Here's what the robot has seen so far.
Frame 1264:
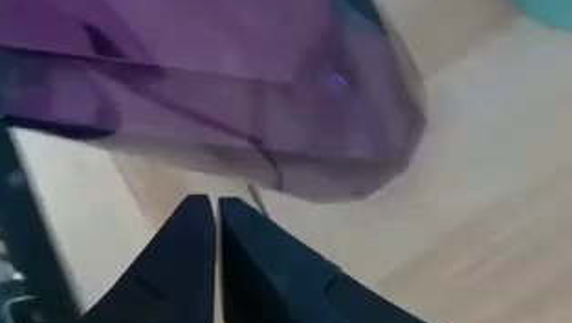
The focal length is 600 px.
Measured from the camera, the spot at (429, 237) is 9.0 inches away.
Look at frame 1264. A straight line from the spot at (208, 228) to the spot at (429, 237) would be 6.0 inches long.
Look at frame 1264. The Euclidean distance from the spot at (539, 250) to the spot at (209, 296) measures 6.8 inches.
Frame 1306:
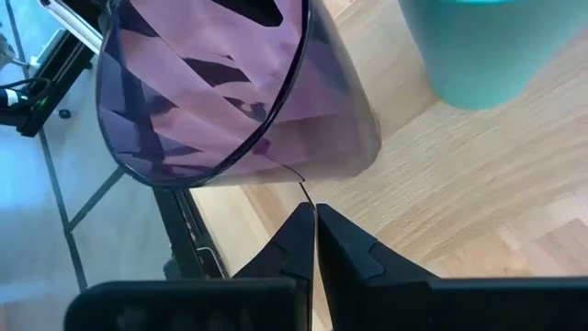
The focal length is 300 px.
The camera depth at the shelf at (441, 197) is 7.7 inches.
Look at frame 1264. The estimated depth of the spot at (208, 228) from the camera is 3.5 inches.
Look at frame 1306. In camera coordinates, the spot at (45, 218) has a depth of 93.7 inches.
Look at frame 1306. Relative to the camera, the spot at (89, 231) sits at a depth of 82.2 inches.
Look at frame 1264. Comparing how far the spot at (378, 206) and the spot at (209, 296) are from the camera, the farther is the spot at (378, 206).
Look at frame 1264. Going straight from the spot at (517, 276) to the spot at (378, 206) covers 2.0 inches.
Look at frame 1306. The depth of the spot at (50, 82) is 21.0 inches.
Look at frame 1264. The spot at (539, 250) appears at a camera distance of 8.5 inches.
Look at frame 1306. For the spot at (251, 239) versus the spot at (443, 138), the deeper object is the spot at (251, 239).
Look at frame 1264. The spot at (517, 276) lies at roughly 8.6 inches from the camera.
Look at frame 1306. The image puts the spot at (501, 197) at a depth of 7.1 inches.
